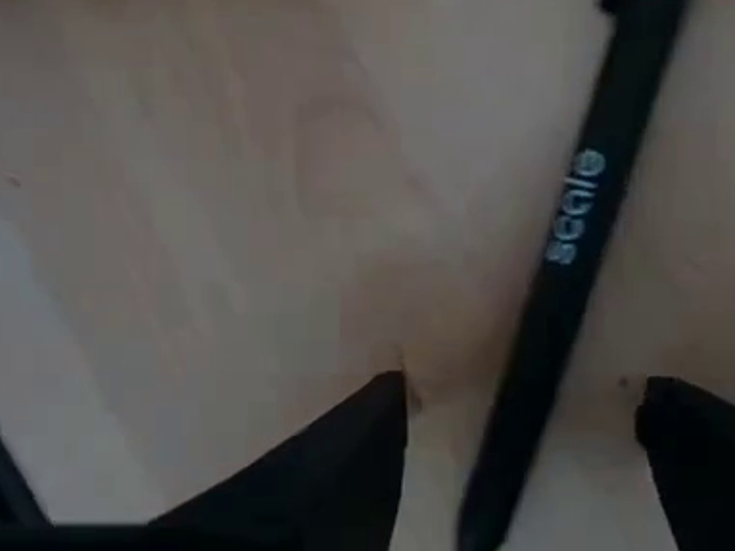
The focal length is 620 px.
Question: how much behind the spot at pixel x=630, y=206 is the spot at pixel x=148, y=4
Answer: 3.0 cm.

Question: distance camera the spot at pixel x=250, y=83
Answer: 12.2 cm.

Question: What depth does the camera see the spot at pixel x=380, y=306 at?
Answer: 11.7 cm.

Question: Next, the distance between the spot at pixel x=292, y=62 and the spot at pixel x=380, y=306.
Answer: 4.8 cm.

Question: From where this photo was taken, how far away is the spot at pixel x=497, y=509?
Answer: 11.2 cm.

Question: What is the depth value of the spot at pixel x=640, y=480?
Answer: 10.3 cm.

